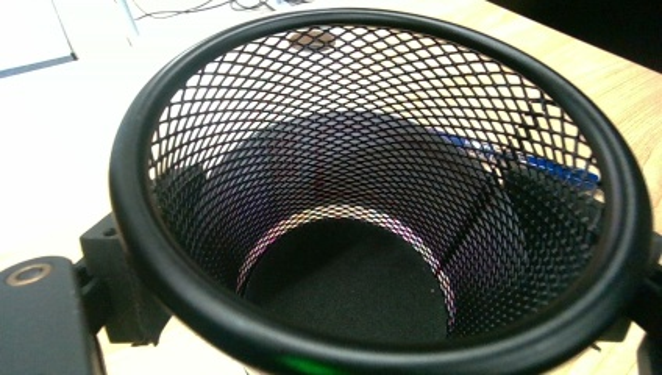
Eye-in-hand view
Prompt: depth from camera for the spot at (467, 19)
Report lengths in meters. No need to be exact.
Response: 0.39 m

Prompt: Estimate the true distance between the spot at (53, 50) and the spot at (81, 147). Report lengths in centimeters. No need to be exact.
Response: 155 cm

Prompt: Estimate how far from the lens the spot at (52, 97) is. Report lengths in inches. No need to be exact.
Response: 11 in

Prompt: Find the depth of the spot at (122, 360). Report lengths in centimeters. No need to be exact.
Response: 15 cm

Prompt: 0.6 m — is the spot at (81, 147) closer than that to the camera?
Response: yes

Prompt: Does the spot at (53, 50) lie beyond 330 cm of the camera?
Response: no

